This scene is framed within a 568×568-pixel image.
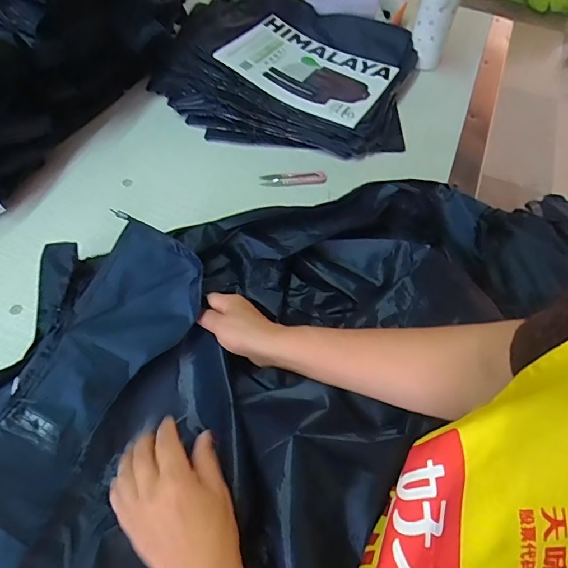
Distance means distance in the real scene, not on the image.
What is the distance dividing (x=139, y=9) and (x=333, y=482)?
75.5 cm

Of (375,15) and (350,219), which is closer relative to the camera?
(350,219)

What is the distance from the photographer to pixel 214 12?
0.845 meters

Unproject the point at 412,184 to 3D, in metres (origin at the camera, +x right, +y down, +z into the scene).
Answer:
(0.177, -0.138, 0.580)

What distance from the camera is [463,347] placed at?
0.349 meters

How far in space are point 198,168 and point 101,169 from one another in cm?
14.9

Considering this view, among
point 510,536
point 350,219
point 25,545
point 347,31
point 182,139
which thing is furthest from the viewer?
point 347,31

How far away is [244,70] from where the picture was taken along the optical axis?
2.457ft

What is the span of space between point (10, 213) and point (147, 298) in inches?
10.42

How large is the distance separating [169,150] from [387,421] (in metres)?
0.531

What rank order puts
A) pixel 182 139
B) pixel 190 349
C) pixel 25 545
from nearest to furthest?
1. pixel 25 545
2. pixel 190 349
3. pixel 182 139

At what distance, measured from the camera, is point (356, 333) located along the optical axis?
406 mm

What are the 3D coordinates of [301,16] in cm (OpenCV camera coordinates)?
(3.6, -54.5, 85.9)

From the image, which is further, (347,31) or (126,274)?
(347,31)

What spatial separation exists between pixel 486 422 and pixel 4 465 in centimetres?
40.3

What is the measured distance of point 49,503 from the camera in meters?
0.377

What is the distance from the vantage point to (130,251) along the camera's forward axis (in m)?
0.479

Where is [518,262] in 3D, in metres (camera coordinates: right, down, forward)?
(0.530, -0.047, 0.949)

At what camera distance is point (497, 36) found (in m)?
1.064

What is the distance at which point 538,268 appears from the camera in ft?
3.127

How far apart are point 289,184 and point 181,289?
0.264 metres

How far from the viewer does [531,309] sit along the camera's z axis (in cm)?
92.6

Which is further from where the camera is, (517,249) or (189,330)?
(517,249)
